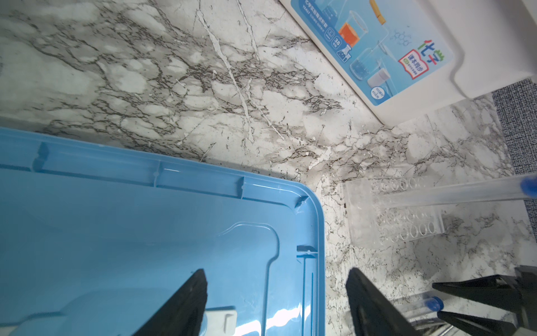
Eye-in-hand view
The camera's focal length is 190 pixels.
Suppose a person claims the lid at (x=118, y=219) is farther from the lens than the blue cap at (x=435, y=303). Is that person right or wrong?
wrong
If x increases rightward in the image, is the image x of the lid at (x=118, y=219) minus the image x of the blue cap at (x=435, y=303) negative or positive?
negative
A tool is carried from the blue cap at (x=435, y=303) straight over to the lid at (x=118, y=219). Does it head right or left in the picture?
left
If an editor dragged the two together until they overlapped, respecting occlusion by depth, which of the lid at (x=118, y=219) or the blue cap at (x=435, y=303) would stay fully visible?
the lid
